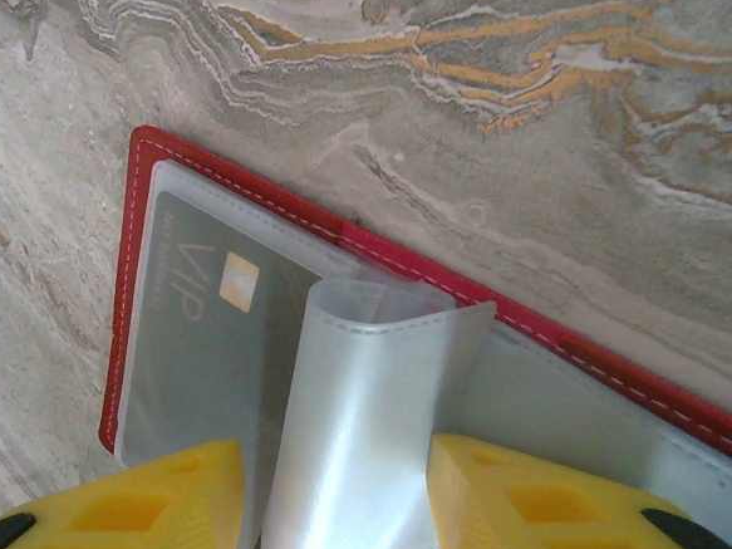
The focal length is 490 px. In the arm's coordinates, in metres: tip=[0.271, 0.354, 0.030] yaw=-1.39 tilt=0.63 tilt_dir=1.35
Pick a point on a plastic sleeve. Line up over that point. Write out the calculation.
Plastic sleeve: at (362, 401)
Going straight down, the gripper lands at: (337, 460)
Gap right in the picture ~ 0.012 m
Gap up in the picture ~ 0.019 m
Picture right, in the arm's axes = (cos(yaw), sin(yaw)) = (cos(-1.39), sin(-1.39)) = (0.180, -0.984)
Picture up, in the arm's axes = (-sin(yaw), cos(yaw)) = (0.984, 0.180)
Move = gap right * picture right + gap up * picture up = 0.012 * (0.180, -0.984) + 0.019 * (0.984, 0.180) = (0.021, -0.008) m
New position = tip + move = (0.271, 0.354) + (0.021, -0.008) = (0.292, 0.346) m
Length of the move = sqrt(0.021**2 + (-0.008)**2) = 0.022 m
Lined up already (within 0.02 m)? 0.022 >= 0.02, so no
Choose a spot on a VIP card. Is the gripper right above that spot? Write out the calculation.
VIP card: at (199, 337)
Going straight down, the gripper lands at: (337, 460)
Gap right in the picture ~ -0.039 m
Gap up in the picture ~ 0.017 m
Picture right, in the arm's axes = (cos(yaw), sin(yaw)) = (cos(-1.39), sin(-1.39)) = (0.180, -0.984)
Picture up, in the arm's axes = (-sin(yaw), cos(yaw)) = (0.984, 0.180)
Move = gap right * picture right + gap up * picture up = -0.039 * (0.180, -0.984) + 0.017 * (0.984, 0.180) = (0.010, 0.041) m
New position = tip + move = (0.271, 0.354) + (0.010, 0.041) = (0.281, 0.395) m
Length of the move = sqrt(0.010**2 + 0.041**2) = 0.042 m
Lined up (within 0.02 m)? 0.042 >= 0.02, so no
